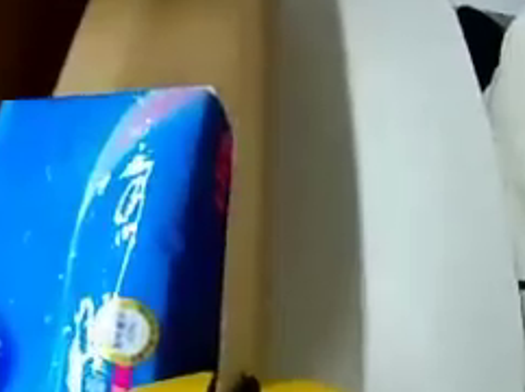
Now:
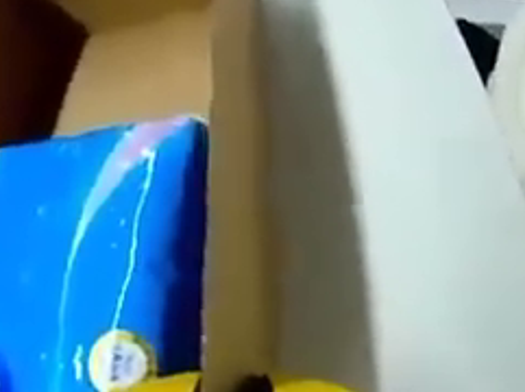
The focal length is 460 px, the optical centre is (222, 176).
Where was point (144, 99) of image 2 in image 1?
[154, 63]
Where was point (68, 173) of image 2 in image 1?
[76, 134]
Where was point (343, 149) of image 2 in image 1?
[345, 127]
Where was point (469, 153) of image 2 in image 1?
[468, 146]
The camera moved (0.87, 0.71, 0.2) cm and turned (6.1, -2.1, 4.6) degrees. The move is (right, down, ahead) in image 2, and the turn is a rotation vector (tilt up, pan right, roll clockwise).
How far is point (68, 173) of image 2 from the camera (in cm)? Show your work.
Same point in image 1: (76, 134)
Lens distortion: too large to triangulate
Estimated depth ≈ 16.2 cm
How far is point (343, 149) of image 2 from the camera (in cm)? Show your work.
Same point in image 1: (345, 127)
Lens distortion: small
Corrected for the turn = (345, 127) rotated by (-6.1, 2.1, -4.6) degrees = (360, 165)
Parallax in x = 360 - 343 = 17 px
Pixels from centre = 360 - 222 = 138 px
Depth = (focal length * move right - pixels from centre * move ahead) / parallax = (460 * 0.87 - 138 * 0.2) / 17 = (400.2 - 27.6) / 17 = 372.6 / 17 = 21.9 cm
